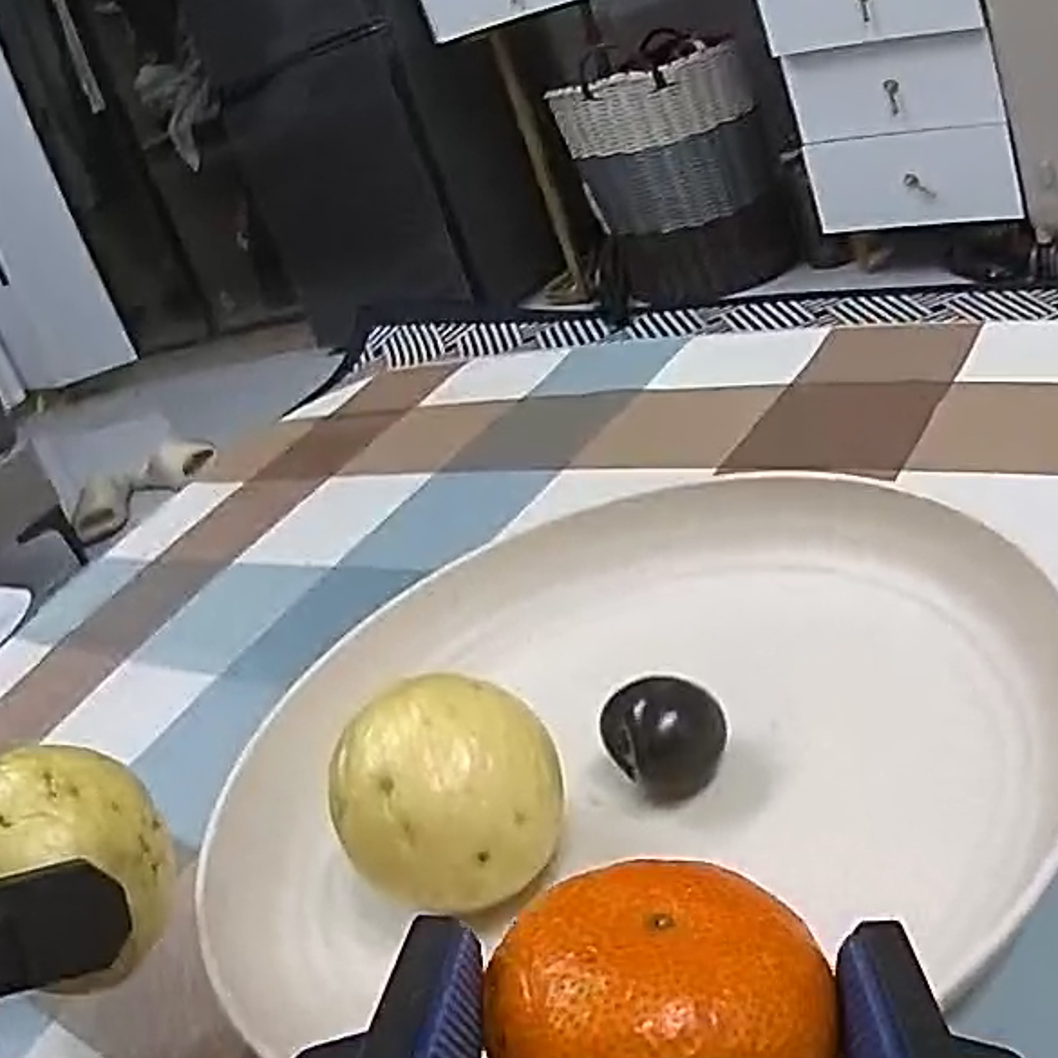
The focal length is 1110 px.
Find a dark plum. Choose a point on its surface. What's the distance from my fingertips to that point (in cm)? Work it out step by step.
Where the fingertips would meet: pixel (667, 991), depth ~ 12.9 cm
Dark plum: pixel (662, 736), depth ~ 24.0 cm
Ahead = object depth - fingertip depth = 24.0 - 12.9 = 11.1 cm
Right of the fingertips ~ 0.0 cm
Down from the fingertips ~ -2.5 cm
Total distance = sqrt(ahead**2 + right**2 + down**2) = sqrt(11.1**2 + 0.0**2 + (-2.5)**2) = 11.4 cm
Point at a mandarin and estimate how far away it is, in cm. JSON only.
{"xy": [662, 1028], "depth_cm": 11.3}
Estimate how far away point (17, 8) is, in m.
2.247
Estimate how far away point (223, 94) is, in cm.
210.6
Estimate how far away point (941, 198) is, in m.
1.755
